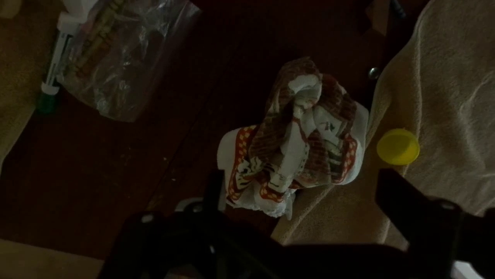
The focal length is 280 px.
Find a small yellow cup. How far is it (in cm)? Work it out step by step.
Position in the image: (398, 147)
Edges: (398, 128), (398, 165)
Size in the image = 165 − 128 = 37 px
Physical size ≈ 6.3 cm
Distance from the camera = focal length × physical size ÷ size in the image = 280 × 6.3 ÷ 37 = 47.7 cm
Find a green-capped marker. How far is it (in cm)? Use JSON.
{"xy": [55, 64], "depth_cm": 31.2}
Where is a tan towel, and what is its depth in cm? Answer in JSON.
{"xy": [456, 128], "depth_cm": 48.8}
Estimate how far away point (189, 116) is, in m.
0.394
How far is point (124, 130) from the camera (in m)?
0.385
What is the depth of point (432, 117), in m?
0.475
